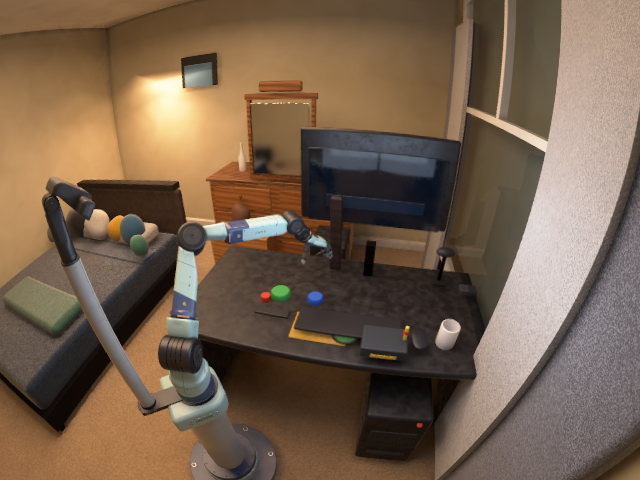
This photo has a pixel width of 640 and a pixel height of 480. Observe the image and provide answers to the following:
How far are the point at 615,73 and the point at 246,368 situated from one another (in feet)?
7.492

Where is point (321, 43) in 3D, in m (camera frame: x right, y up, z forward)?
(0.014, 1.822, 2.504)

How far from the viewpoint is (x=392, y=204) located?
1.409 m

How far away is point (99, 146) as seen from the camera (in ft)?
10.234

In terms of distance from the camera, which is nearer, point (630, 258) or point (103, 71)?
point (630, 258)

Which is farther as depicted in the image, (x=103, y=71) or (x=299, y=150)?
(x=103, y=71)

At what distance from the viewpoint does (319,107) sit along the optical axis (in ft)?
9.256

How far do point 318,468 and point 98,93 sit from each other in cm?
435.1

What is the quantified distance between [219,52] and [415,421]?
342.5 cm

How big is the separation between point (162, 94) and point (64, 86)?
1.222m

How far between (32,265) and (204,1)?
317.3 centimetres

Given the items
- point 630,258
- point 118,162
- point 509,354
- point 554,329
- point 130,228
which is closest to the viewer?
point 630,258

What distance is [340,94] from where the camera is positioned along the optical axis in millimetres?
2721

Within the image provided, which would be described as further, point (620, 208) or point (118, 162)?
point (118, 162)

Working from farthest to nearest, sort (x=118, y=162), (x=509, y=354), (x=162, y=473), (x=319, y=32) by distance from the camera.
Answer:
(x=118, y=162) > (x=319, y=32) > (x=162, y=473) > (x=509, y=354)

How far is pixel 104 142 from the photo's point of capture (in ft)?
10.466

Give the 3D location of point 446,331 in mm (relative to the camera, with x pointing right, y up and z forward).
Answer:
(502, -363, 1135)

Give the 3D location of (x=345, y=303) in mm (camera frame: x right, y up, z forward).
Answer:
(120, -298, 1444)

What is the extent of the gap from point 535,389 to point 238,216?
2440 mm

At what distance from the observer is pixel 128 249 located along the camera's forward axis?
7.969 ft

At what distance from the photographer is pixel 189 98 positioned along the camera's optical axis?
298.9cm

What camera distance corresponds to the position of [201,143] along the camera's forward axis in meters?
3.234

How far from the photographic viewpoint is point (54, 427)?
119.2 cm
